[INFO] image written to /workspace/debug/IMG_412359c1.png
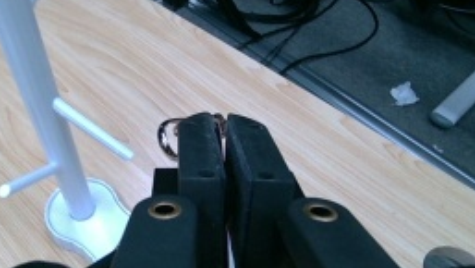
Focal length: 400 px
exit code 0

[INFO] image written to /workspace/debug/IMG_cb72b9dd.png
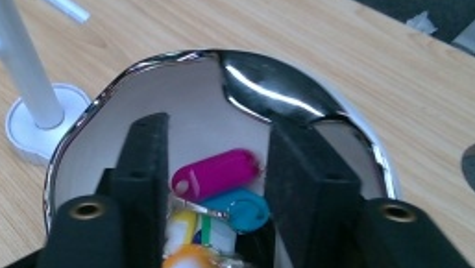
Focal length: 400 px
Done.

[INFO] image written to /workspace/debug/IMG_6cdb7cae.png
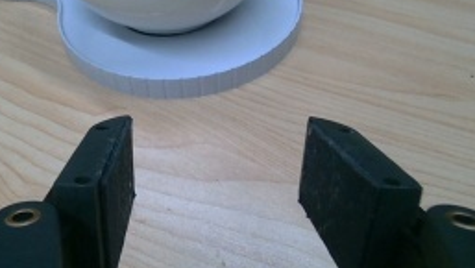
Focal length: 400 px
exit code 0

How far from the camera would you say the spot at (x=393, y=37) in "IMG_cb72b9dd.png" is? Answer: Approximately 0.33 metres.
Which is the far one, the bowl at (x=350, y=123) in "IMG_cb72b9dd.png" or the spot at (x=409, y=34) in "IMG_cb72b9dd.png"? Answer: The more distant is the spot at (x=409, y=34) in "IMG_cb72b9dd.png".
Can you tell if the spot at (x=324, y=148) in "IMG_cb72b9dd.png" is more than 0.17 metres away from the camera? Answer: No.
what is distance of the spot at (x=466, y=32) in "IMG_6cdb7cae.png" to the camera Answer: Roughly 0.28 metres from the viewpoint.
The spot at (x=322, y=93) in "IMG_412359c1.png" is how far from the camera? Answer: 1.40 metres.
